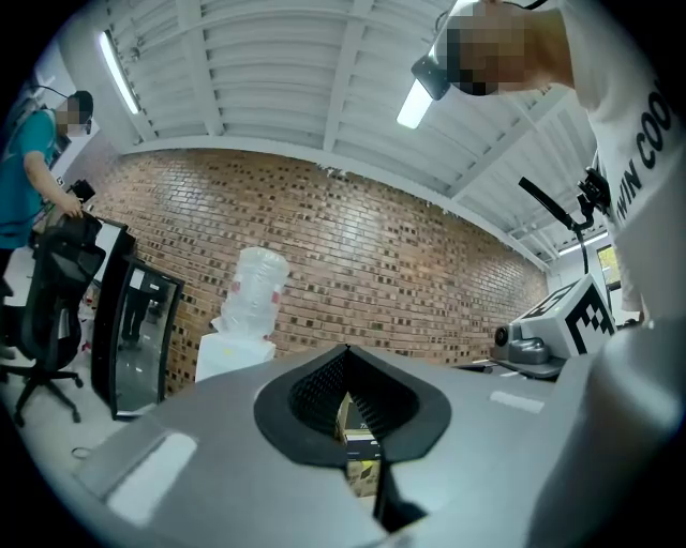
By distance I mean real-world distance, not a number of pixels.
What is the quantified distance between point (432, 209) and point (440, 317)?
114.1 centimetres

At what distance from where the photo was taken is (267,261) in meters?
0.712

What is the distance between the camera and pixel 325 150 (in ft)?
4.842

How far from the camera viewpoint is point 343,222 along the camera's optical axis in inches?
50.00

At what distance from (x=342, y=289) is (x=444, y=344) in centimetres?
99.7

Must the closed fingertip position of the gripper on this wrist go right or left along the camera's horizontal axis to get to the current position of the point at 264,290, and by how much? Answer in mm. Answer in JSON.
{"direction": "left", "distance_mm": 373}

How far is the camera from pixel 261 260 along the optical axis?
69.7 centimetres

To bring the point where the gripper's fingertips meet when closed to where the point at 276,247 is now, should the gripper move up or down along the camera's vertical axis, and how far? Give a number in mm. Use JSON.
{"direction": "up", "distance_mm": 225}

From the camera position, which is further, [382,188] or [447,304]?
[382,188]

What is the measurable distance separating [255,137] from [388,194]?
1632 mm

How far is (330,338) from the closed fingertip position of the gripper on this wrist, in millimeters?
992

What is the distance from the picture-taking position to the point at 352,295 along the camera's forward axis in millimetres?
1125

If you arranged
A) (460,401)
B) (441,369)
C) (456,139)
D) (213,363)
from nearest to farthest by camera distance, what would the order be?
1. (460,401)
2. (441,369)
3. (213,363)
4. (456,139)

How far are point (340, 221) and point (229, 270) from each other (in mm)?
903

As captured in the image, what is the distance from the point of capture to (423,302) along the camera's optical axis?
124.1cm

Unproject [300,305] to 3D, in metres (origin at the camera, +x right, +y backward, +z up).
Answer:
(-0.292, -1.030, -0.224)

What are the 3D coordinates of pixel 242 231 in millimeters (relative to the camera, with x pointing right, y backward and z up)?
(-758, -1065, 298)

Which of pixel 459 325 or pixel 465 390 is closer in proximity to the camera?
pixel 465 390

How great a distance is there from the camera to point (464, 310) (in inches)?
51.94

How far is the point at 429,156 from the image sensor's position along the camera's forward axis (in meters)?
1.487

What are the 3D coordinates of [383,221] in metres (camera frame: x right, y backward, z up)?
(0.336, -1.364, 0.448)

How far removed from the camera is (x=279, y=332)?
956 millimetres

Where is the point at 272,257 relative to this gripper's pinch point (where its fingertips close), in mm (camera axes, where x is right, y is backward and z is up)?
(-355, -628, 123)

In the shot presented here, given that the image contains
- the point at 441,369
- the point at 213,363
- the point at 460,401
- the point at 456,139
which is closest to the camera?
the point at 460,401

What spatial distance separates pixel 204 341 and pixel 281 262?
50.1cm

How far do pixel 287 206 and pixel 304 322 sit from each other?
2.968ft
